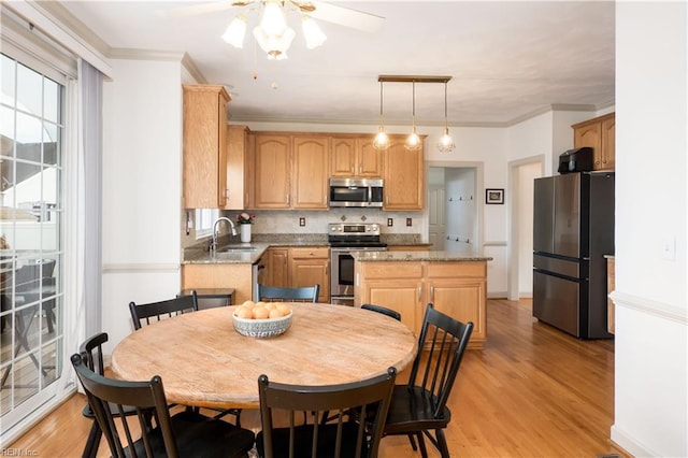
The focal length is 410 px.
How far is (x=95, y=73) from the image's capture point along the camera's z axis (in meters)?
2.94

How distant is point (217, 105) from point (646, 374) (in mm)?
3479

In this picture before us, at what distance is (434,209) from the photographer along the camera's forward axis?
9.12 m

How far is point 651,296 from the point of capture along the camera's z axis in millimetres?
2037

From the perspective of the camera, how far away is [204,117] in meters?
3.53

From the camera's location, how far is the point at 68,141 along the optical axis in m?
2.84

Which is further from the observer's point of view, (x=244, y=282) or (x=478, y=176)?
(x=478, y=176)

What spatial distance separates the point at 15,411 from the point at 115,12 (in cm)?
249

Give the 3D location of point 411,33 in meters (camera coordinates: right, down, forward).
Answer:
(0.49, -1.43, 3.02)

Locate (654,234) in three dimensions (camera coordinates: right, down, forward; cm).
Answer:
(152, 3, 202)

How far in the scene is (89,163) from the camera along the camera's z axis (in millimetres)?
2865

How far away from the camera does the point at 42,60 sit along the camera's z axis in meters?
2.57

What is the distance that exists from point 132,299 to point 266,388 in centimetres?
268

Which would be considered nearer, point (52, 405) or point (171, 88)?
point (52, 405)

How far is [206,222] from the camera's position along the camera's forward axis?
200 inches

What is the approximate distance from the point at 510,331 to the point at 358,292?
6.14 feet

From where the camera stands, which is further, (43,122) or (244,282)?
(244,282)

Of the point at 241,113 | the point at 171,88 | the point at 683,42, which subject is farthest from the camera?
the point at 241,113

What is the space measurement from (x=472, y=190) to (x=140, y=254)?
185 inches

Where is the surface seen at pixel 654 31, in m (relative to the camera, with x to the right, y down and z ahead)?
(1.51, -0.96, 2.01)

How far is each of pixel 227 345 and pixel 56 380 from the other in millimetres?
1919

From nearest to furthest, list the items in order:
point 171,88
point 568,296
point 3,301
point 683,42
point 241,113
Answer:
point 683,42
point 3,301
point 171,88
point 568,296
point 241,113

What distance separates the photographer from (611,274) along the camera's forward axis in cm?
399
